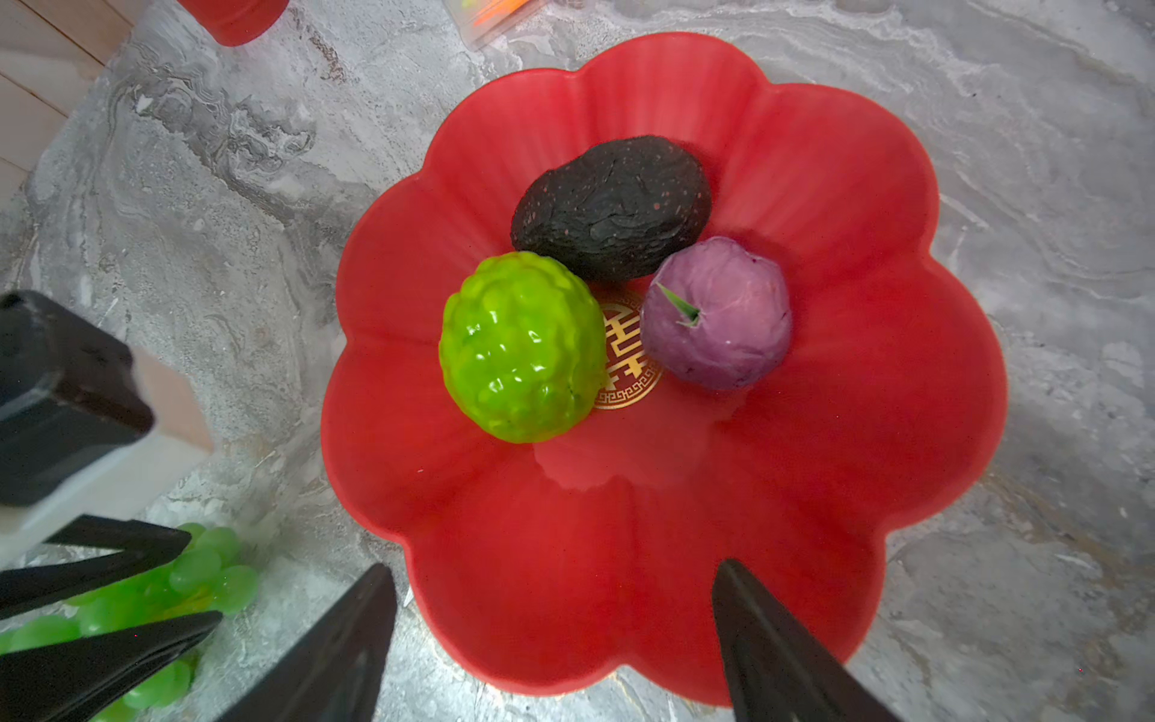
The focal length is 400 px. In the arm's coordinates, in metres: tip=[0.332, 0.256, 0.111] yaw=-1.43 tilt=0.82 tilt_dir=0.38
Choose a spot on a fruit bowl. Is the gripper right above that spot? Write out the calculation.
Fruit bowl: at (567, 539)
Spot straight below the gripper: (603, 551)
Gap right in the picture ≈ -0.015 m
Gap up in the picture ≈ 0.004 m
Picture right, in the arm's axes = (cos(yaw), sin(yaw)) = (cos(-1.43), sin(-1.43)) = (0.140, -0.990)
Picture up, in the arm's axes = (-sin(yaw), cos(yaw)) = (0.990, 0.140)
Move = gap right * picture right + gap up * picture up = -0.015 * (0.140, -0.990) + 0.004 * (0.990, 0.140) = (0.002, 0.015) m
Target = tip + move = (0.332, 0.256) + (0.002, 0.015) = (0.334, 0.271) m
Length of the move = sqrt(0.002^2 + 0.015^2) = 0.015 m
Lined up (within 0.02 m)? 0.015 < 0.02, so yes
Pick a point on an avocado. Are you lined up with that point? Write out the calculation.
Avocado: at (611, 212)
Spot straight below the gripper: (603, 551)
Gap right in the picture ≈ 0.012 m
Gap up in the picture ≈ 0.127 m
Picture right, in the arm's axes = (cos(yaw), sin(yaw)) = (cos(-1.43), sin(-1.43)) = (0.140, -0.990)
Picture up, in the arm's axes = (-sin(yaw), cos(yaw)) = (0.990, 0.140)
Move = gap right * picture right + gap up * picture up = 0.012 * (0.140, -0.990) + 0.127 * (0.990, 0.140) = (0.127, 0.006) m
Target = tip + move = (0.332, 0.256) + (0.127, 0.006) = (0.459, 0.262) m
Length of the move = sqrt(0.127^2 + 0.006^2) = 0.127 m
Lined up (within 0.02 m)? 0.127 >= 0.02, so no
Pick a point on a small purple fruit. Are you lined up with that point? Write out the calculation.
Small purple fruit: at (716, 309)
Spot straight below the gripper: (603, 551)
Gap right in the picture ≈ 0.049 m
Gap up in the picture ≈ 0.080 m
Picture right, in the arm's axes = (cos(yaw), sin(yaw)) = (cos(-1.43), sin(-1.43)) = (0.140, -0.990)
Picture up, in the arm's axes = (-sin(yaw), cos(yaw)) = (0.990, 0.140)
Move = gap right * picture right + gap up * picture up = 0.049 * (0.140, -0.990) + 0.080 * (0.990, 0.140) = (0.086, -0.037) m
Target = tip + move = (0.332, 0.256) + (0.086, -0.037) = (0.418, 0.219) m
Length of the move = sqrt(0.086^2 + (-0.037)^2) = 0.094 m
Lined up (within 0.02 m)? 0.094 >= 0.02, so no
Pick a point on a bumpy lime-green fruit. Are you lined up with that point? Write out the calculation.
Bumpy lime-green fruit: at (523, 332)
Spot straight below the gripper: (603, 551)
Gap right in the picture ≈ -0.019 m
Gap up in the picture ≈ 0.071 m
Picture right, in the arm's axes = (cos(yaw), sin(yaw)) = (cos(-1.43), sin(-1.43)) = (0.140, -0.990)
Picture up, in the arm's axes = (-sin(yaw), cos(yaw)) = (0.990, 0.140)
Move = gap right * picture right + gap up * picture up = -0.019 * (0.140, -0.990) + 0.071 * (0.990, 0.140) = (0.068, 0.029) m
Target = tip + move = (0.332, 0.256) + (0.068, 0.029) = (0.400, 0.285) m
Length of the move = sqrt(0.068^2 + 0.029^2) = 0.074 m
Lined up (within 0.02 m)? 0.074 >= 0.02, so no
